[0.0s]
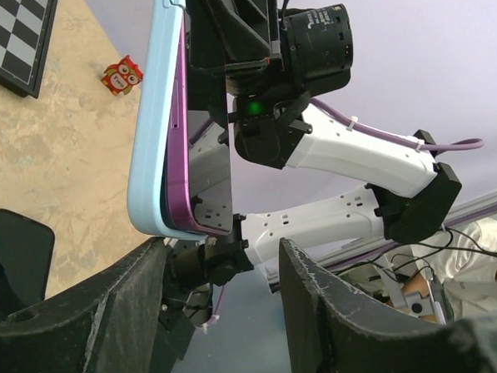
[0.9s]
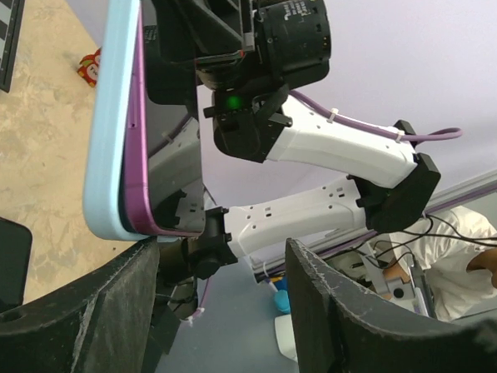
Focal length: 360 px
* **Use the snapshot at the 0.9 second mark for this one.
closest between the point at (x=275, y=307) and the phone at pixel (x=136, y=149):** The phone at pixel (x=136, y=149).
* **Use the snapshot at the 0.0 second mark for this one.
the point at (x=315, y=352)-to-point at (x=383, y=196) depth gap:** 40.2 cm.
